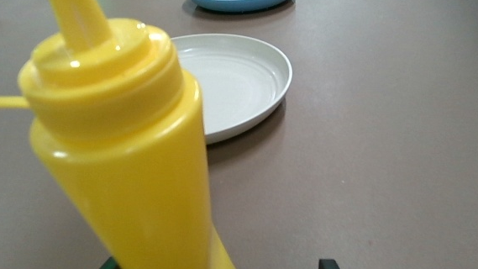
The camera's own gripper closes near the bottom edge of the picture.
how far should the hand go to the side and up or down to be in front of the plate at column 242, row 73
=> Shift 0.7 centimeters right and 11.6 centimeters up.
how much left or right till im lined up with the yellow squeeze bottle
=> It comes to 1.7 centimeters left.
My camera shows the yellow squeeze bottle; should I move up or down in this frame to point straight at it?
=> Direction: up.
